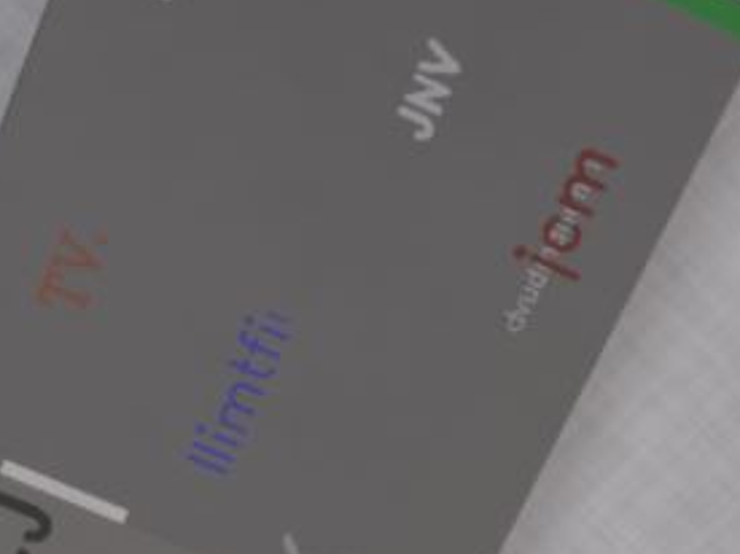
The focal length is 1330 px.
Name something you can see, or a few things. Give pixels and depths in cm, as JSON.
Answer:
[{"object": "box", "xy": [232, 329], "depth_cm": 21.1}]

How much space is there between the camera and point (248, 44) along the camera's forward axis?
0.672 feet

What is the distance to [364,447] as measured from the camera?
21.5 centimetres

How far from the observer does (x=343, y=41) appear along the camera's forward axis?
0.673ft

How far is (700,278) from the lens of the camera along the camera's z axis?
0.233 m
